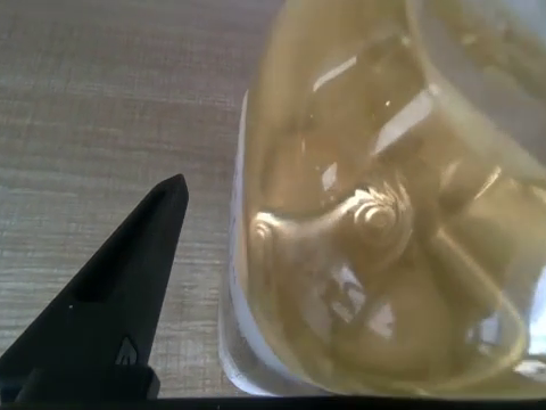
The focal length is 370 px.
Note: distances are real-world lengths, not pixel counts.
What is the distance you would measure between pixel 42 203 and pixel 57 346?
0.127 m

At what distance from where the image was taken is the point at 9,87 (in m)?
0.195

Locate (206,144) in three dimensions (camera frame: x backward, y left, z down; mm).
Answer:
(-204, 36, -33)

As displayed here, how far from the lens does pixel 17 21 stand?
0.212 meters

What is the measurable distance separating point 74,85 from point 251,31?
11.5 centimetres

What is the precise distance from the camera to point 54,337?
70mm

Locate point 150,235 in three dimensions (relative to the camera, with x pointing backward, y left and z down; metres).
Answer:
(-0.094, 0.030, 0.008)

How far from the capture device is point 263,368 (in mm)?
152

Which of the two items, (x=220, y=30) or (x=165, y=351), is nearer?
(x=165, y=351)

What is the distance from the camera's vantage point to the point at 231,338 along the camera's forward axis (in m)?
0.158

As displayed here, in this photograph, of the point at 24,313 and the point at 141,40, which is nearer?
the point at 24,313

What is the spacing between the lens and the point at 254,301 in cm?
16.2

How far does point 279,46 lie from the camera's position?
237 mm

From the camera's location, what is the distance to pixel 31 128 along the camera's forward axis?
18.8cm

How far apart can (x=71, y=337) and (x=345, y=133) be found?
175mm

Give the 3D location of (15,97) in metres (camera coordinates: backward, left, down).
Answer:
(-0.193, 0.130, -0.054)

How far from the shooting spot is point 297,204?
185mm

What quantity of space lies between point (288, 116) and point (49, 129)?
12.3cm

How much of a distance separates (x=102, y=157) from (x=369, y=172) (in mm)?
138
